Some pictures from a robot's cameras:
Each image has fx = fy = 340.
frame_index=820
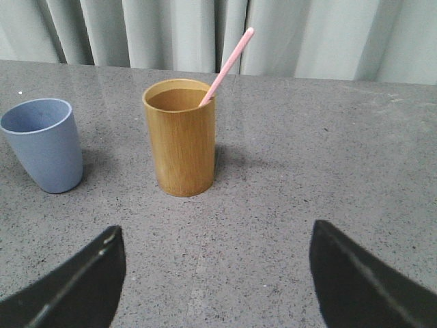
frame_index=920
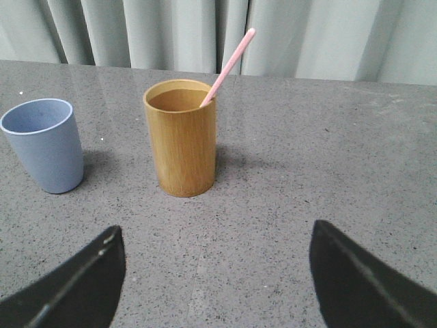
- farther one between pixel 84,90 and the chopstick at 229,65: pixel 84,90
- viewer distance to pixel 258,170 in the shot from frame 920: 47.9cm
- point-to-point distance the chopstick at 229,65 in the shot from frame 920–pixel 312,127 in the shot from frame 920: 27.4cm
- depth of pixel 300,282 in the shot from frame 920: 34.3cm
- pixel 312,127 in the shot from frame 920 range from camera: 56.4cm
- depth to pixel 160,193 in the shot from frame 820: 43.9cm
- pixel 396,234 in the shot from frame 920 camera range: 39.1cm
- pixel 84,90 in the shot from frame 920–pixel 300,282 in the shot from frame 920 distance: 53.1cm
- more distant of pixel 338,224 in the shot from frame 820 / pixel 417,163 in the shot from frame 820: pixel 417,163 in the shot from frame 820
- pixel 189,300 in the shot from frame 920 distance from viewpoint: 32.8cm
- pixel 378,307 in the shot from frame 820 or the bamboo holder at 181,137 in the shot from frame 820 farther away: the bamboo holder at 181,137 in the shot from frame 820
